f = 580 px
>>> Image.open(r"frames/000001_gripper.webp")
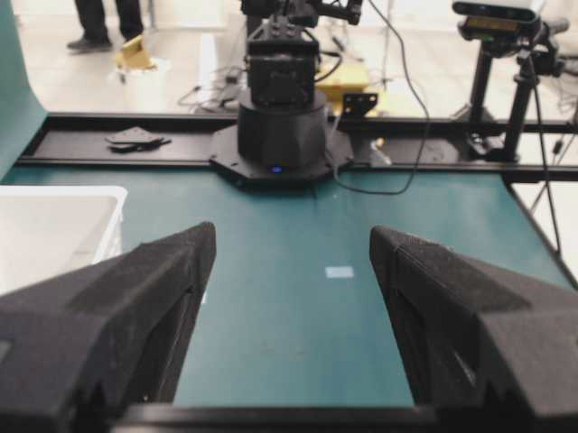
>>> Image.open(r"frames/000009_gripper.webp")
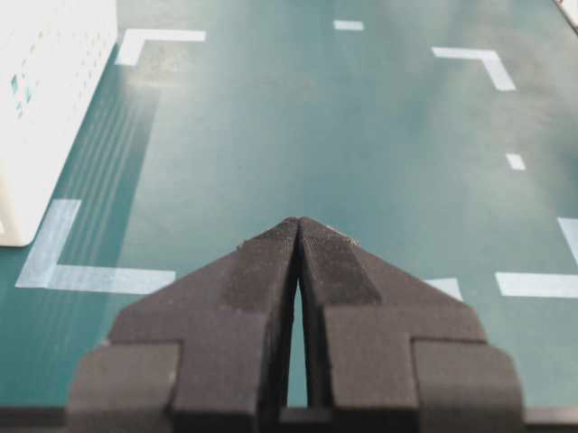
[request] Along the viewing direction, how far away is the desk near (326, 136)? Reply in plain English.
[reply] Roughly 44.7 centimetres.
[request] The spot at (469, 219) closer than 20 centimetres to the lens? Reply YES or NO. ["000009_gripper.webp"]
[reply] NO
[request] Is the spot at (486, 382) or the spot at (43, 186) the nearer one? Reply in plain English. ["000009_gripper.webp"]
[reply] The spot at (486, 382) is nearer the lens.
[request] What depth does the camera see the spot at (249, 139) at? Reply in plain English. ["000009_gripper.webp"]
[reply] Maybe 43.7 centimetres.
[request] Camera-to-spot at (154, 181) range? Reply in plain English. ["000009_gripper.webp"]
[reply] Estimated at 39.5 centimetres.
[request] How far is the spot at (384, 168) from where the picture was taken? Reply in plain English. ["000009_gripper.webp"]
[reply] Somewhere near 42.6 centimetres.
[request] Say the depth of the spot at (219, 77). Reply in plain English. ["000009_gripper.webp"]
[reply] 49.6 centimetres or so.
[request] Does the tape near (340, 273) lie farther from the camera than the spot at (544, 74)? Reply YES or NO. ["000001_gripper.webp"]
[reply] NO
